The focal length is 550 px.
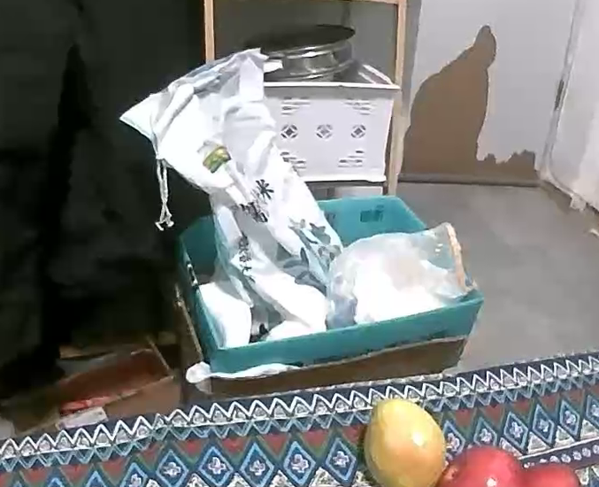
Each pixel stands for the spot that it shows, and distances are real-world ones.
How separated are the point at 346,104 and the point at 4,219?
0.501m

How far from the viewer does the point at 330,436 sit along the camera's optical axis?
445mm

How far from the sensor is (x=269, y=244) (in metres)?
0.647

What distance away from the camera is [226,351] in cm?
56.6

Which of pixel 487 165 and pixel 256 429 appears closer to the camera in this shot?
pixel 256 429

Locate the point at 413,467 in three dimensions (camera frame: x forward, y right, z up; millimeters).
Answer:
(378, 88, -166)

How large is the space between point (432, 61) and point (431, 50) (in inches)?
1.44

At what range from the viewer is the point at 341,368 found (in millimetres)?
624

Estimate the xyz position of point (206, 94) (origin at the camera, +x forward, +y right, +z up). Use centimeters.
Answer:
(61.0, -10.4, 17.7)

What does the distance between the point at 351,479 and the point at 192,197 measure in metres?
0.430

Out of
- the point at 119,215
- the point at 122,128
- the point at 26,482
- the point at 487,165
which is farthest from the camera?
the point at 487,165

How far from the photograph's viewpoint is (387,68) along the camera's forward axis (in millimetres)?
999

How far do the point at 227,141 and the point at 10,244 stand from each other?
281 millimetres

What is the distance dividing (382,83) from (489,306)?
0.699 metres

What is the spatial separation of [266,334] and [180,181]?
216mm

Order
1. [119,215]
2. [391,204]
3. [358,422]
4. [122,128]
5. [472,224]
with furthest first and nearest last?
[472,224] → [391,204] → [119,215] → [122,128] → [358,422]

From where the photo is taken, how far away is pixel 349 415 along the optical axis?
459 mm

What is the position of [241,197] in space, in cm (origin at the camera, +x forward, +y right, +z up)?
(60.2, -6.4, 5.2)

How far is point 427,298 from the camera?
26.67 inches

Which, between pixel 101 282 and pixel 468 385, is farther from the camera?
pixel 101 282

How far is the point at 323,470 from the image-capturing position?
42.1 cm

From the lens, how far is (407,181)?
186.3 cm
